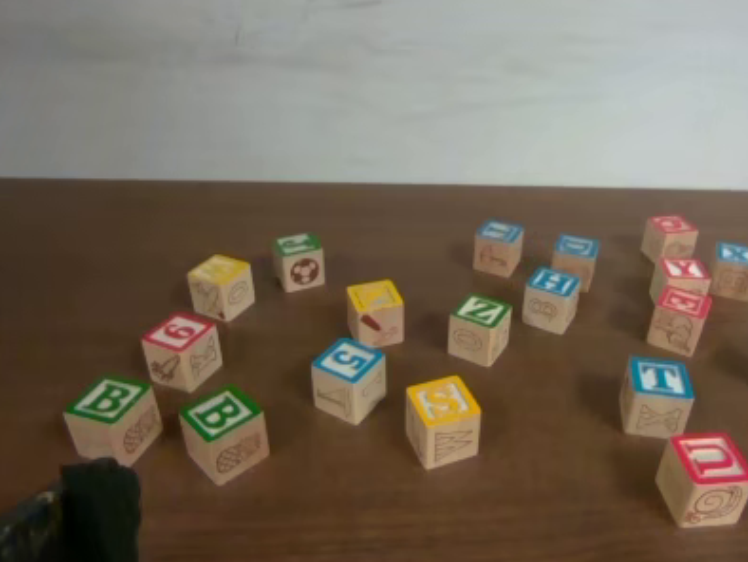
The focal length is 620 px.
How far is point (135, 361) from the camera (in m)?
0.377
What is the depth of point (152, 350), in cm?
34.7
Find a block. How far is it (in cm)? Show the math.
Position in the image: (705, 475)
Edge pixels: (706, 433), (706, 524)
Span in pixels = 524 - 433 = 91 px
Real span ≈ 4.1 cm
Distance from the camera = focal length * real span / span in pixels = 620 * 4.1 / 91 = 27.9 cm
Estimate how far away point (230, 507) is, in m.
0.289
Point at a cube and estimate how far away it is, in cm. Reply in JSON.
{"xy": [111, 418], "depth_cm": 29.4}
